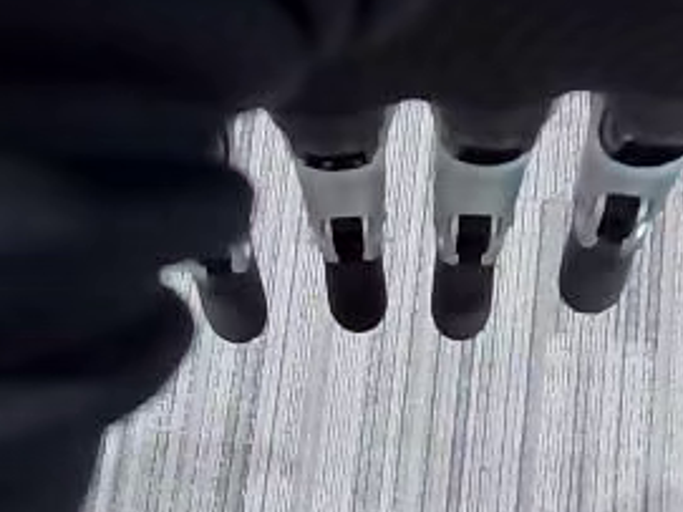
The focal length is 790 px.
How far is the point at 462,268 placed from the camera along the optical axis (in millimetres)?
177

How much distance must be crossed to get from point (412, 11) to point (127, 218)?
0.125 feet

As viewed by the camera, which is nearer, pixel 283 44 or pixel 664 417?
pixel 283 44

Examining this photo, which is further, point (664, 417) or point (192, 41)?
point (664, 417)

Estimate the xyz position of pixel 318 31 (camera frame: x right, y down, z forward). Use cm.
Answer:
(-0.2, -2.0, 7.7)

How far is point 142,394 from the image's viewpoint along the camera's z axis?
7.2 cm

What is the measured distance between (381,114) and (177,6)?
0.071 m

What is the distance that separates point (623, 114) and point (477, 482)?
519 mm

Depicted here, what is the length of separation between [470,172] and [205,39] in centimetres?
9.1

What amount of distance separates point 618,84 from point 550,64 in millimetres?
10

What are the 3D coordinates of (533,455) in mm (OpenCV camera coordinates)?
(148, 152, 594)

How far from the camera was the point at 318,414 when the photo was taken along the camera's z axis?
24.35 inches

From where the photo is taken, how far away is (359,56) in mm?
96

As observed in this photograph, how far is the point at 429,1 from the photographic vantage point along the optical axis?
8.6 cm

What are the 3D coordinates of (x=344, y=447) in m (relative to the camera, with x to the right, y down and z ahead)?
(0.002, 0.150, 0.609)

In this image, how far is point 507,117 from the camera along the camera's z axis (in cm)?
11.7

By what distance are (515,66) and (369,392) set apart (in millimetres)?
539

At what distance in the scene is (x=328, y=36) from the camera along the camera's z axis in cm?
7.9

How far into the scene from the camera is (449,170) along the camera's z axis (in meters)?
0.153

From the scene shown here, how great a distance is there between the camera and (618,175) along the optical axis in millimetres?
139
